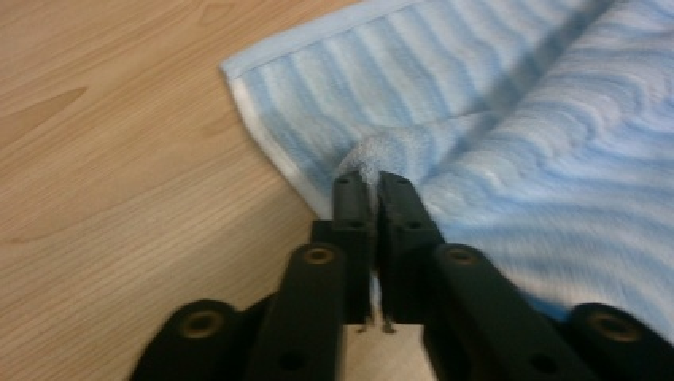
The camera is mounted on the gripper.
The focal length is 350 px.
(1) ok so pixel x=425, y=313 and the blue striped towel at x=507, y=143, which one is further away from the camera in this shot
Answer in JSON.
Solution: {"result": "blue striped towel at x=507, y=143"}
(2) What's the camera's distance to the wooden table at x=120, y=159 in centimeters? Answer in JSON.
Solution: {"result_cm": 15.7}
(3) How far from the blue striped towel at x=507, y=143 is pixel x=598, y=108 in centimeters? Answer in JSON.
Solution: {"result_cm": 5.2}
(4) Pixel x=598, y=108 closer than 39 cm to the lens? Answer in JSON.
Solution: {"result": true}
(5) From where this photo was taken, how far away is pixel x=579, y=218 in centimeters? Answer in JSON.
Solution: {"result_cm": 14.8}
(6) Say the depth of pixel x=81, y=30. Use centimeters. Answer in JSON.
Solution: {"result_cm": 17.4}
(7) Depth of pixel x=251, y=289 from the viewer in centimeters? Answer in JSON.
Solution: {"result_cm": 14.5}
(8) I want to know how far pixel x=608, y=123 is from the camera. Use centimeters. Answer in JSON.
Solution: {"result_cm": 16.2}
